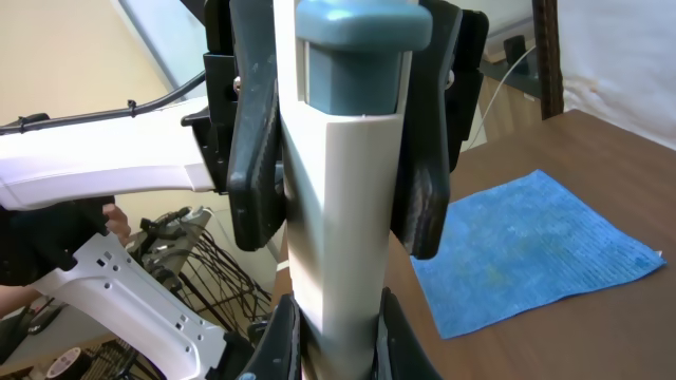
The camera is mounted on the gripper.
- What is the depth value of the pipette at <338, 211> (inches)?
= 2.5
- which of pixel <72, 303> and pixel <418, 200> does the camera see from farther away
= pixel <72, 303>
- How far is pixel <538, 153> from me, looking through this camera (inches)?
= 29.8
